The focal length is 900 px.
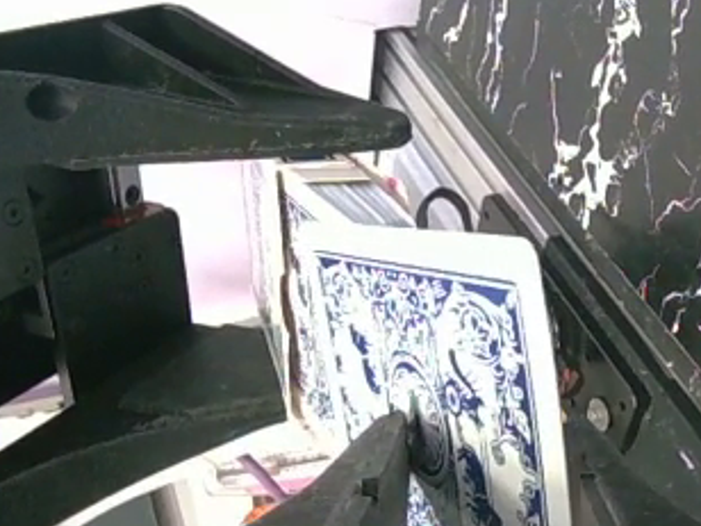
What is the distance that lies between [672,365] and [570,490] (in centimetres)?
35.9

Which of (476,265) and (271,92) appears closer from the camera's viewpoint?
(476,265)

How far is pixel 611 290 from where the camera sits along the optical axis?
1.591ft

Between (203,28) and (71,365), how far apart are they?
0.094 metres

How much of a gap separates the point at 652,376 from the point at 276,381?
28.4cm

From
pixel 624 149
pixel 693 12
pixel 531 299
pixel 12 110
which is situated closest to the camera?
pixel 531 299

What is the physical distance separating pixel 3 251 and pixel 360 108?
9.0 cm

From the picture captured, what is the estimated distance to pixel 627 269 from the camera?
465 mm

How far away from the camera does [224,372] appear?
0.830 ft

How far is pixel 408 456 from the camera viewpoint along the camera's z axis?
0.459 ft

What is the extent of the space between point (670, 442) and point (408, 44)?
395mm

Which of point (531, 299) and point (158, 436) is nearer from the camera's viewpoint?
point (531, 299)

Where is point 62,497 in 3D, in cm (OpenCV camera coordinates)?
(-7.0, 5.8, 22.9)

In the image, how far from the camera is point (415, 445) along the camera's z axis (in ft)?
0.500

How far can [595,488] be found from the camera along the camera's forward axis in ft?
0.337

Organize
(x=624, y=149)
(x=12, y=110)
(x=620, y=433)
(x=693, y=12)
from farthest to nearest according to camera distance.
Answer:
(x=620, y=433), (x=624, y=149), (x=693, y=12), (x=12, y=110)

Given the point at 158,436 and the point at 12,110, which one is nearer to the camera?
the point at 12,110

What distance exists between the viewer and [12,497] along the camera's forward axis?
222 millimetres

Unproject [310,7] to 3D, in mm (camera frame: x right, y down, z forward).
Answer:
(-28, -198, 720)

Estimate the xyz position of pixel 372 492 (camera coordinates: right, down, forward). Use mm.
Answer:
(3, 27, 106)

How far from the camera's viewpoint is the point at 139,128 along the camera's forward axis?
0.205 m

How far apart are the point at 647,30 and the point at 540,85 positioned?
109mm

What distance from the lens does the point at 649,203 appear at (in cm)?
43.5
